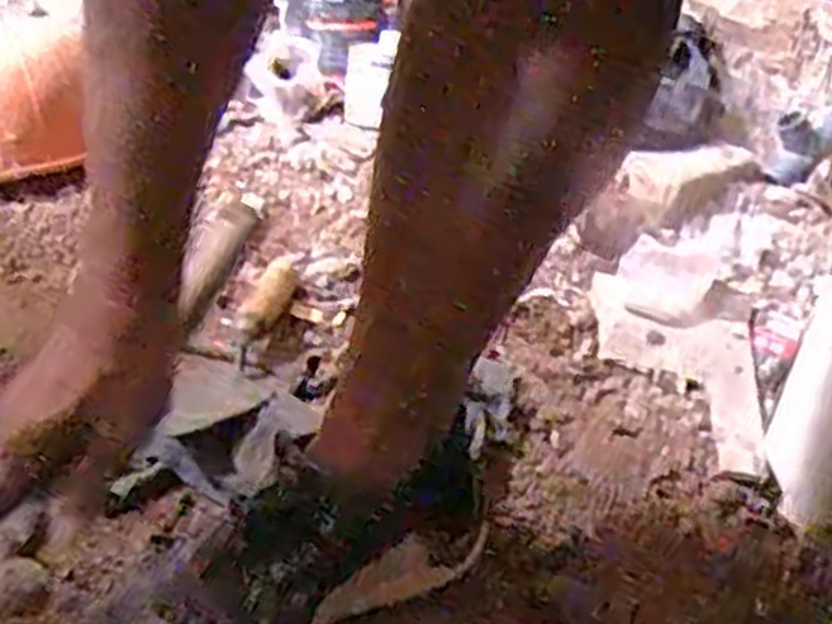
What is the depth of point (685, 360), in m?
0.815
